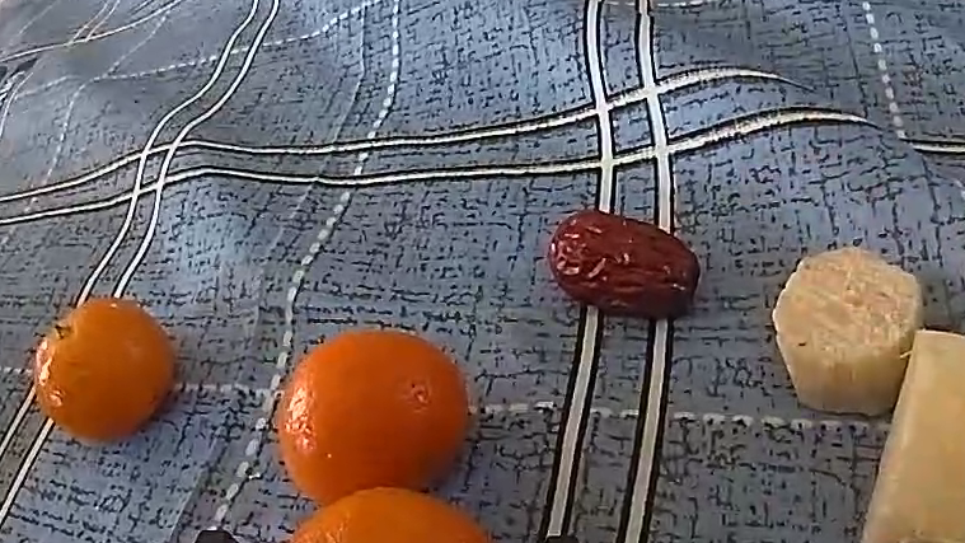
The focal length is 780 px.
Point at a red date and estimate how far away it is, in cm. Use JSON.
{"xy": [623, 267], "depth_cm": 14.5}
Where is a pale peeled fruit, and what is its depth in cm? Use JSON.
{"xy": [849, 313], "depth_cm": 11.8}
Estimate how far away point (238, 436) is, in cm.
17.3
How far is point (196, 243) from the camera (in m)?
0.216
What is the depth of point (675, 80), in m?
0.170
